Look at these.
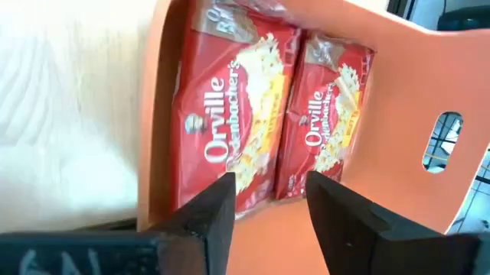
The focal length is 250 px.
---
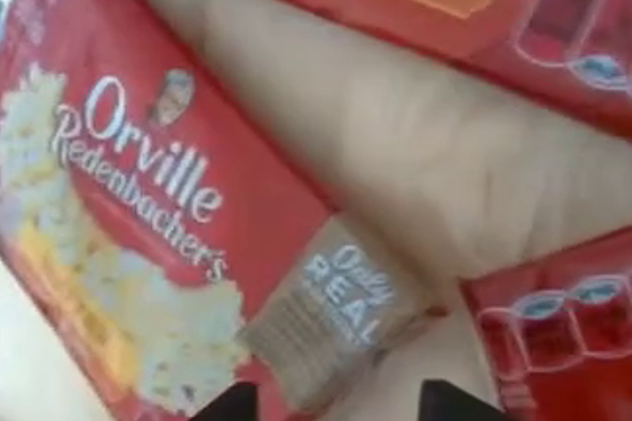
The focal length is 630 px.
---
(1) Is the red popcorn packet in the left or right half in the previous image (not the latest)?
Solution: Right.
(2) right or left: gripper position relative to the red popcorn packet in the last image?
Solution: Right.
